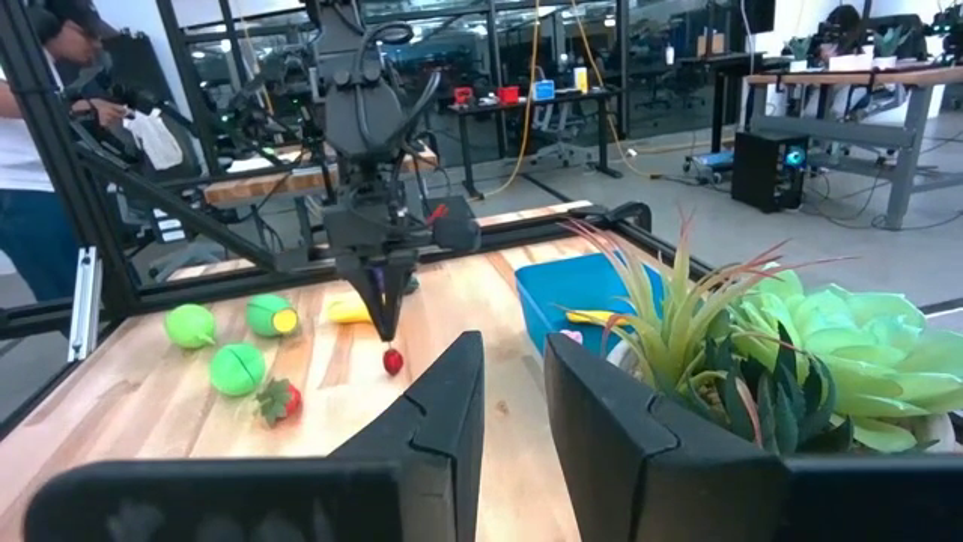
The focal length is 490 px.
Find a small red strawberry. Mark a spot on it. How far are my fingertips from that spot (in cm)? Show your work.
Where the fingertips would meet: at (527, 351), depth ~ 10.9 cm
Small red strawberry: at (279, 399), depth ~ 42.2 cm
Forward = object depth - fingertip depth = 42.2 - 10.9 = 31.3 cm
Right of the fingertips ~ -18.4 cm
Down from the fingertips ~ 9.6 cm
Straight-line distance = sqrt(forward**2 + right**2 + down**2) = sqrt(31.3**2 + (-18.4)**2 + 9.6**2) = 37.6 cm
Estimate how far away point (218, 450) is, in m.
0.40
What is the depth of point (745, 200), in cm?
324.4
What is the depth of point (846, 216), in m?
2.93
